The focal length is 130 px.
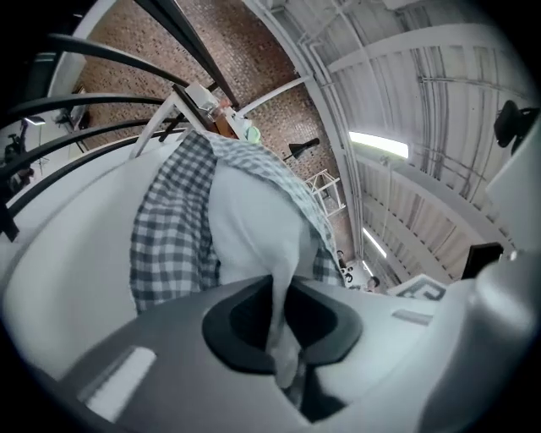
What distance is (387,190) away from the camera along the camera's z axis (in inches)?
82.72

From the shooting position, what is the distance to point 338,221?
451.6cm

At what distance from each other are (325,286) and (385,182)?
3.534m

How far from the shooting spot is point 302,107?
2260mm

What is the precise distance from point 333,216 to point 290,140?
2.944 meters

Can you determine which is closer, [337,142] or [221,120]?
[221,120]

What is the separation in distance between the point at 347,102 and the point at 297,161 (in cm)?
175.1

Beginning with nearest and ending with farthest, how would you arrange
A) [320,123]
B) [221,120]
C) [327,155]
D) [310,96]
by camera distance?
[221,120], [310,96], [320,123], [327,155]

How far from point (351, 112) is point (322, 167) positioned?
4.936 feet

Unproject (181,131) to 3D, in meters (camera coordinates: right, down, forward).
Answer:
(-1.189, -1.047, 1.261)

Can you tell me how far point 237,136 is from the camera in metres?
0.609

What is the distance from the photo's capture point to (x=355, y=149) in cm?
259.3

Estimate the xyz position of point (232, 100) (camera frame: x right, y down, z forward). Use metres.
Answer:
(-0.648, -1.778, 1.573)

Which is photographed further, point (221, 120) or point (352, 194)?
point (352, 194)

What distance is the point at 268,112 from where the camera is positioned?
7.327 feet

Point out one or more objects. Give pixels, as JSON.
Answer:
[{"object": "pillow", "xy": [253, 227]}]

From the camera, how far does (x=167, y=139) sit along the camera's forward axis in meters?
1.064

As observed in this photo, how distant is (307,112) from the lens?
92.06 inches
